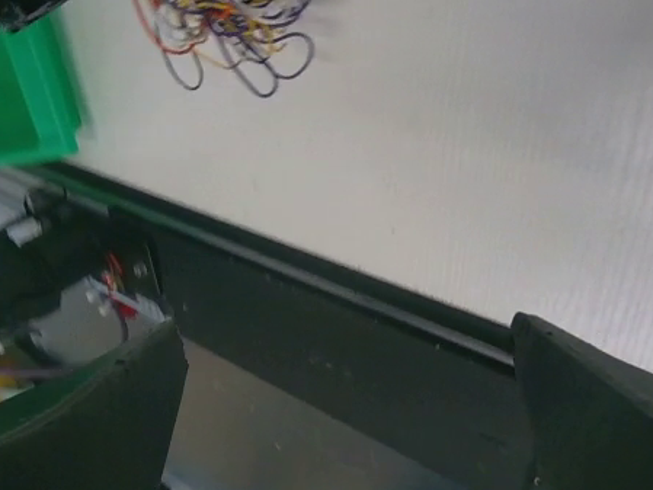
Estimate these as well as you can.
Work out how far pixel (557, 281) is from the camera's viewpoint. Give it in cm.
30.4 centimetres
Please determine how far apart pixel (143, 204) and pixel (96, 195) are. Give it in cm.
7.5 centimetres
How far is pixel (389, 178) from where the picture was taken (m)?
0.341 metres
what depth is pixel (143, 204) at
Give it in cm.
52.8 centimetres
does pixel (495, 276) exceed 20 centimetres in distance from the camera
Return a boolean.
true
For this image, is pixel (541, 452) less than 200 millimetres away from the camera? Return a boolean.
true
